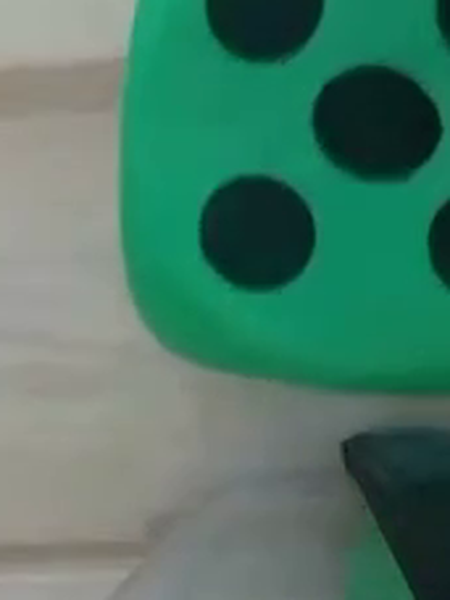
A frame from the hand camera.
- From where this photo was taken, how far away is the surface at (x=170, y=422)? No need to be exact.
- Looks like 21 centimetres.
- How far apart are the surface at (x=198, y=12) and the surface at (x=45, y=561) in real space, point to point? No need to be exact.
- Straight line: 15 centimetres.
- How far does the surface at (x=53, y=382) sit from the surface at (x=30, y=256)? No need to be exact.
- It's about 3 centimetres.
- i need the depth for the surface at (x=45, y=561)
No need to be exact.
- Close to 22 centimetres.
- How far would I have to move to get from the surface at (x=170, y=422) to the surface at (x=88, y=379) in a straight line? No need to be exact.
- Best guess: 2 centimetres.
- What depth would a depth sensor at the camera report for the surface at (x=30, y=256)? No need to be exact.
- 21 centimetres, roughly.
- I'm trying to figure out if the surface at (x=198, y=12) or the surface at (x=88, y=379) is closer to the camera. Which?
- I'd say the surface at (x=198, y=12).
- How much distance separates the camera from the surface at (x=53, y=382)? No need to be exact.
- Depth: 21 centimetres.
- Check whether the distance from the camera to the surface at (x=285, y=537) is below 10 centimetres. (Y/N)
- N
